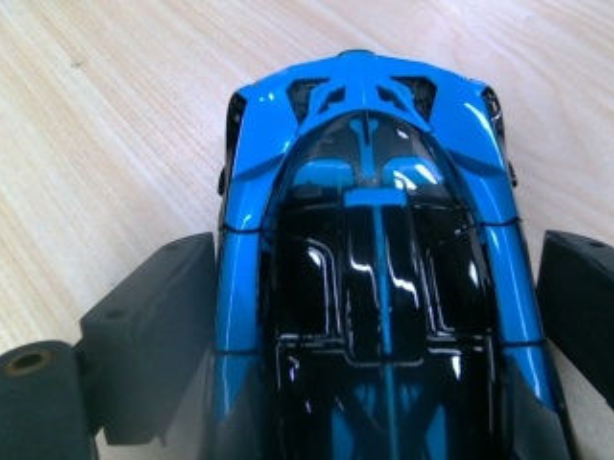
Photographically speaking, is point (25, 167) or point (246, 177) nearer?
point (246, 177)

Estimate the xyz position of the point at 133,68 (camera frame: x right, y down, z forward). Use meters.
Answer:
(-0.060, -0.056, 0.148)

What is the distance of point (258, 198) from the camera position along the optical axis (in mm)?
78

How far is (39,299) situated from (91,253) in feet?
0.053

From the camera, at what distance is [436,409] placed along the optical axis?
0.208ft

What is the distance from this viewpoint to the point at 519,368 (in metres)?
0.064

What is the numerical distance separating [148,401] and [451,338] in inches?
1.88

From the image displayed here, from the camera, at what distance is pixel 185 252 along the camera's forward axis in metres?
0.082

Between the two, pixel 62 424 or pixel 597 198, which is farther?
pixel 597 198

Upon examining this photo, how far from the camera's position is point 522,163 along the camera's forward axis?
11.7 centimetres

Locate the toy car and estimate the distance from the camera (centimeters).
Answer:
[378,259], 6.9 centimeters

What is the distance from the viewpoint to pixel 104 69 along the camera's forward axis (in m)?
0.149

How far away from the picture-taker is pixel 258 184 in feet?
0.258

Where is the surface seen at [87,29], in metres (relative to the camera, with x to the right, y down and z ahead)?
(-0.081, -0.074, 0.160)

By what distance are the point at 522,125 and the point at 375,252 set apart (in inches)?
3.34

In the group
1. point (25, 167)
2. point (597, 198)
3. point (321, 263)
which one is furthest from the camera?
point (25, 167)

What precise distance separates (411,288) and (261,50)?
4.41 inches

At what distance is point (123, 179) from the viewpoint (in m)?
0.127
